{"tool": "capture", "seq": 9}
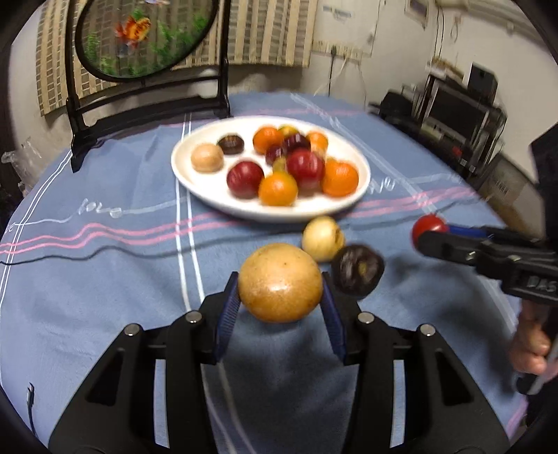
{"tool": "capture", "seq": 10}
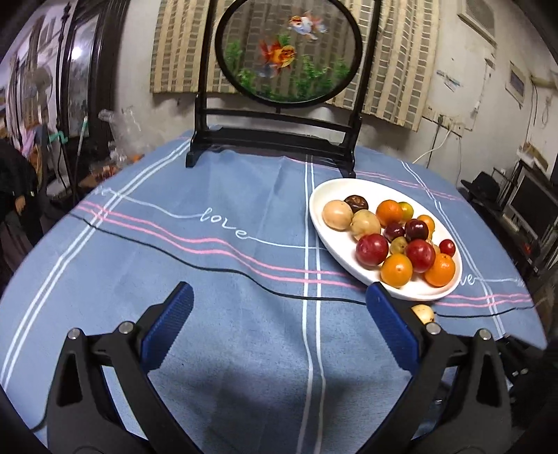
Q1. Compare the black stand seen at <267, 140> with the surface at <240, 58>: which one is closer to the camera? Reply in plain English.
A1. The nearer one is the surface at <240, 58>.

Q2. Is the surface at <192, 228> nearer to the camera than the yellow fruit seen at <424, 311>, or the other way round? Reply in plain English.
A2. The yellow fruit seen at <424, 311> is closest.

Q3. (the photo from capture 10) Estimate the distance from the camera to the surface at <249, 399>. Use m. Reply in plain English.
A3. 0.119 m or so.

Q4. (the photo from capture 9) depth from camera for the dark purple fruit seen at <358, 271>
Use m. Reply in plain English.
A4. Approximately 0.147 m.

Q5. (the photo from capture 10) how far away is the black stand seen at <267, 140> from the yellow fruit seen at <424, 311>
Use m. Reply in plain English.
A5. Estimated: 0.429 m.

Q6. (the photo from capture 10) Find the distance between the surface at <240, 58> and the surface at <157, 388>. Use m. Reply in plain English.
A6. Approximately 0.515 m.

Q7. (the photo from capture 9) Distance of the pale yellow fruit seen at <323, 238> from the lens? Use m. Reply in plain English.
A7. It's roughly 0.167 m from the lens.

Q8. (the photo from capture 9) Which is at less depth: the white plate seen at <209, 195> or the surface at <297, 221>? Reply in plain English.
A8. The white plate seen at <209, 195> is closer.

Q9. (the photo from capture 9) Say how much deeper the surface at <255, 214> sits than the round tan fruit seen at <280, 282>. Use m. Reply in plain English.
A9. Depth difference is 0.078 m.

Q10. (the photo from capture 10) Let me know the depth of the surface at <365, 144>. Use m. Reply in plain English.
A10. About 1.036 m.

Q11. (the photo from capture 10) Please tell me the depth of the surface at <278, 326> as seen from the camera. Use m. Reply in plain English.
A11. The depth is 0.172 m.

